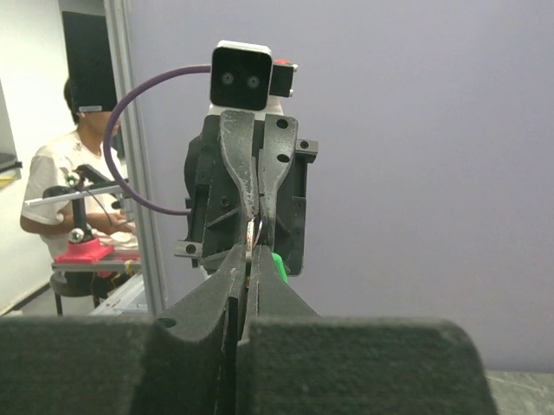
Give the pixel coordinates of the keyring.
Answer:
(255,232)

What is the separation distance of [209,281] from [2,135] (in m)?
3.403

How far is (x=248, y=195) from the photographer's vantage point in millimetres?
173

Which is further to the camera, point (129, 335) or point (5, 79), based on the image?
point (5, 79)

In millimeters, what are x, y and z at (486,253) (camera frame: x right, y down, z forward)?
(393, 87, 715)

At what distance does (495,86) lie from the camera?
25.40 inches

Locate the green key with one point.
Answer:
[280, 270]

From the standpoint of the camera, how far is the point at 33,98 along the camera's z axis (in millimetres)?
2929

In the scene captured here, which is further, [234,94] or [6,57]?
[6,57]

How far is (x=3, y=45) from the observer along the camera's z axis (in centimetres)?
264.7

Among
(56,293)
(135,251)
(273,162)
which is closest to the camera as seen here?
(273,162)

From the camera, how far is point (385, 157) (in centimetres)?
69.5

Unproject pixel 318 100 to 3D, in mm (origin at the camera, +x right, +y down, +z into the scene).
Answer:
(74, -194, 683)

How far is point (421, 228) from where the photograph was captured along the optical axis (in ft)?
2.356

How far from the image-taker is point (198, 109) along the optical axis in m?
0.707

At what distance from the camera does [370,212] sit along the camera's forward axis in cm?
72.2

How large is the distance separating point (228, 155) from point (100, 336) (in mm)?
186

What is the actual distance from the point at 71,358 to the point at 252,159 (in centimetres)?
18.8

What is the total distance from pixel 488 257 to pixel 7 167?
305.3cm
